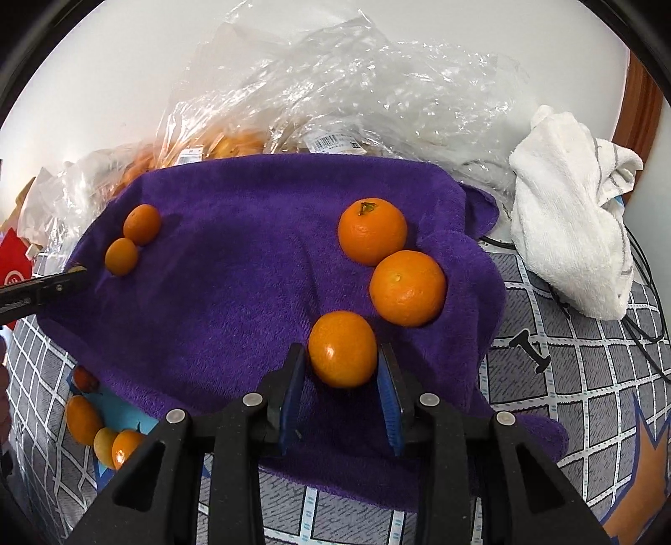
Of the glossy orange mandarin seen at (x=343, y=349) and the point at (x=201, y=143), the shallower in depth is the glossy orange mandarin seen at (x=343, y=349).
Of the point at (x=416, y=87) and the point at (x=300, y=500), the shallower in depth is the point at (x=300, y=500).
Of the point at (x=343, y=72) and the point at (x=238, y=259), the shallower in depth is the point at (x=238, y=259).
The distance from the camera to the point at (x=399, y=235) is 14 cm.
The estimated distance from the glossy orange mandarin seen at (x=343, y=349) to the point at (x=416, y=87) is 27 cm.
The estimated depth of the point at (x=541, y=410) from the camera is 10 cm.
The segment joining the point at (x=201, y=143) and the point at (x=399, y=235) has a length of 27 cm.
